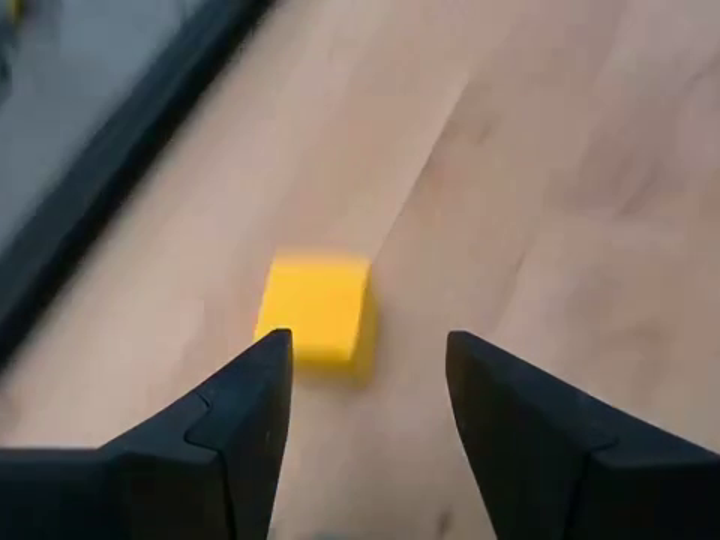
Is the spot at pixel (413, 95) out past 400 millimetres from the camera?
Nope

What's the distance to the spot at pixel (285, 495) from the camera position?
About 14.4 centimetres

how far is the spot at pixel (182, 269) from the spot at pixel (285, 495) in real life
About 9.1 centimetres

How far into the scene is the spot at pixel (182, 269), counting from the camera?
About 18.3 centimetres

